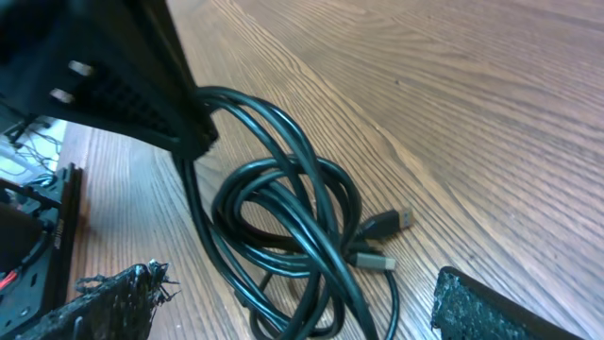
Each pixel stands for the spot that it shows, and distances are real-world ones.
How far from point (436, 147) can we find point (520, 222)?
8.5cm

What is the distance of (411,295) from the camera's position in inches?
7.93

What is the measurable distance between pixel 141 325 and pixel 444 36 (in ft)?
1.267

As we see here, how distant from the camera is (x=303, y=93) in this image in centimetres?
37.9

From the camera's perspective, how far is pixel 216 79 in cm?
48.8

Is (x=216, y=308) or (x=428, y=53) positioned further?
(x=428, y=53)

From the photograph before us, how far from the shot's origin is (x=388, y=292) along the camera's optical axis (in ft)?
0.682

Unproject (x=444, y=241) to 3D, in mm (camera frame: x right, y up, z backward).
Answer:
(102, -51, -214)

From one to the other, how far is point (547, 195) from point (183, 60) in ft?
0.794

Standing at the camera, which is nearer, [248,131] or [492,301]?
[492,301]

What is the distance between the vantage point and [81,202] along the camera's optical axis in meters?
0.418

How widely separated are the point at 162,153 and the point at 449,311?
0.407 metres

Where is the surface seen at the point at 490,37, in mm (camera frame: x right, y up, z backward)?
(199, 137, -317)

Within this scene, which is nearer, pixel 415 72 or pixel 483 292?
pixel 483 292

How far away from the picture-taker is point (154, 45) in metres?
0.133

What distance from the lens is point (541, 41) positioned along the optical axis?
0.949ft

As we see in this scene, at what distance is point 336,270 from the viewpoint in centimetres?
12.6

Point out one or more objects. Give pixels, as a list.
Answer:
- cables [284,222]
